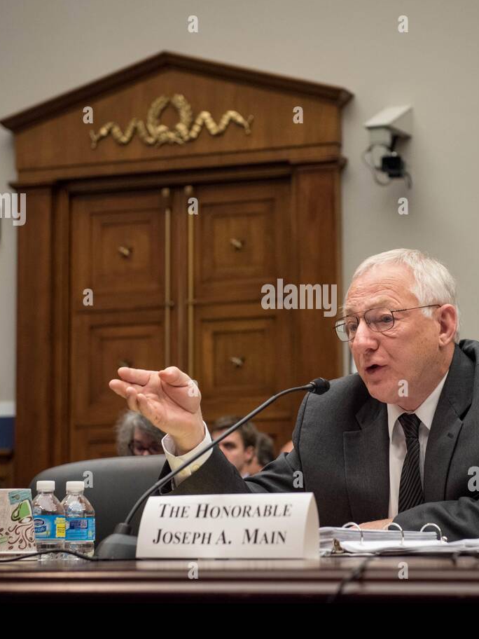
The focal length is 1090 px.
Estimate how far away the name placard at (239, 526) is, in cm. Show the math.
Opposite edges: (139, 525), (318, 525)
Actual size across the view ≈ 25.3 cm
Size in pixels = 318 − 139 = 179 px
Distance from the camera = focal length × actual size ÷ size in pixels = 1090 × 25.3 ÷ 179 = 154.1 cm
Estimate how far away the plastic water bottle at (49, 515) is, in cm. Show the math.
Opposite edges: (46, 480), (52, 559)
Actual size across the view ≈ 17.3 cm
Size in pixels = √((52 − 46)² + (559 − 480)²) = 79 px
Distance from the camera = focal length × actual size ÷ size in pixels = 1090 × 17.3 ÷ 79 = 238.7 cm
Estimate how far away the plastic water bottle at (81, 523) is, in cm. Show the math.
Opposite edges: (76, 480), (81, 554)
Actual size across the view ≈ 16.4 cm
Size in pixels = √((81 − 76)² + (554 − 480)²) = 74 px
Distance from the camera = focal length × actual size ÷ size in pixels = 1090 × 16.4 ÷ 74 = 241.6 cm
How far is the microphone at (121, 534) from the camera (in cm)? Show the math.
Opposite edges: (106, 560), (316, 378)
Actual size across the view ≈ 43.2 cm
Size in pixels = √((316 − 106)² + (560 − 378)²) = 278 px
Distance from the camera = focal length × actual size ÷ size in pixels = 1090 × 43.2 ÷ 278 = 169.4 cm
